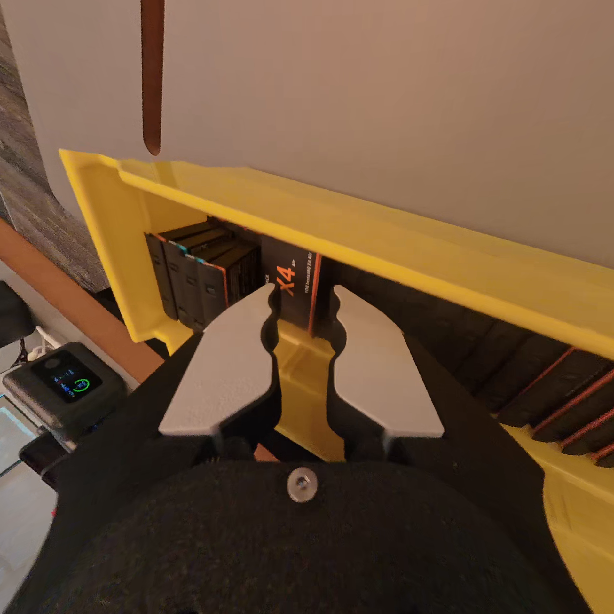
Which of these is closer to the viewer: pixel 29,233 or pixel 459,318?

Pixel 459,318.

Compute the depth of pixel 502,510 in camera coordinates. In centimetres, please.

Roughly 5.0cm.

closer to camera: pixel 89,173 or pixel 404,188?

Pixel 89,173.

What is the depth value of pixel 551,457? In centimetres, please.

Roughly 12.9cm.

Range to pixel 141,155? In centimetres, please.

Roughly 22.3cm.

